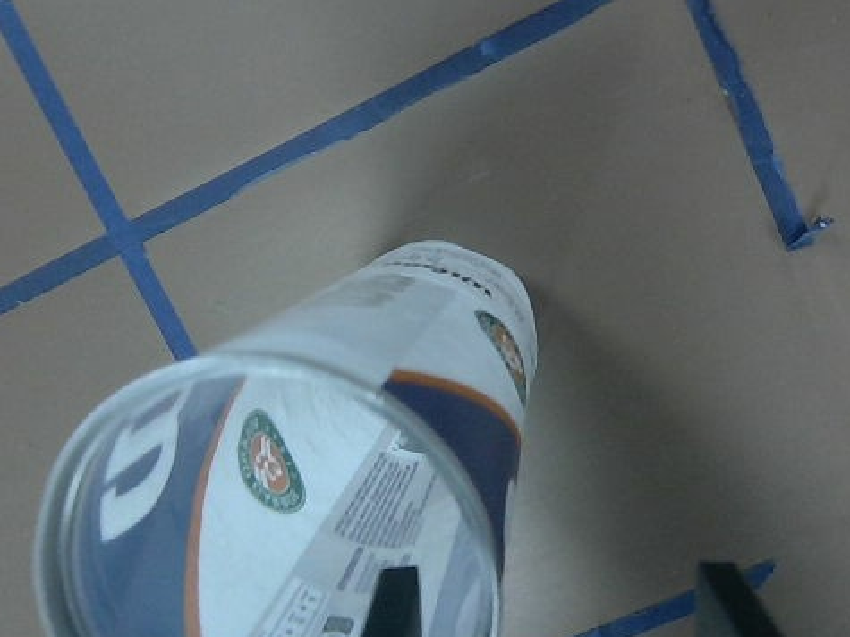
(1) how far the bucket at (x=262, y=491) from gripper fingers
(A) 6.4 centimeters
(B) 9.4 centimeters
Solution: B
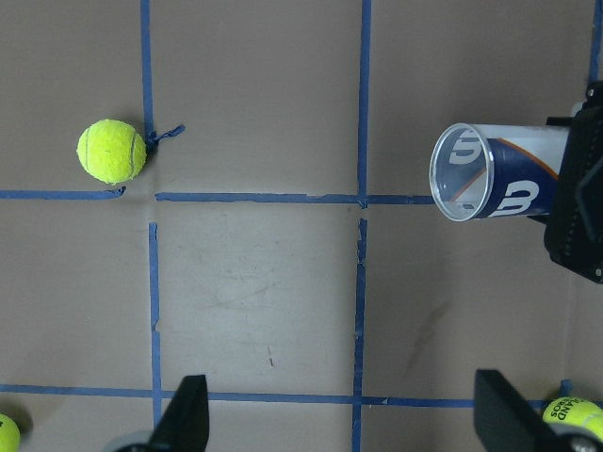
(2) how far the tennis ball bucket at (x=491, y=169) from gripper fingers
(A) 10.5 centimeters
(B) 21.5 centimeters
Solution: B
